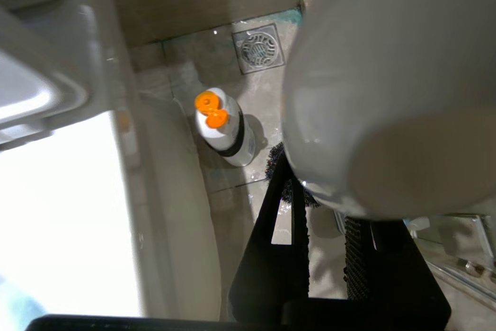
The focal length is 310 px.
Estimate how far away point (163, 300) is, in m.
0.24
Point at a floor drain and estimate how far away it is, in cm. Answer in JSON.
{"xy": [259, 48], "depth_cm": 67.1}
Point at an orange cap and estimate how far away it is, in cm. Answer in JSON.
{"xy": [217, 119], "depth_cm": 37.5}
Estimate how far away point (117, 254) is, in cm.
22.4
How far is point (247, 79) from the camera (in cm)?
66.1
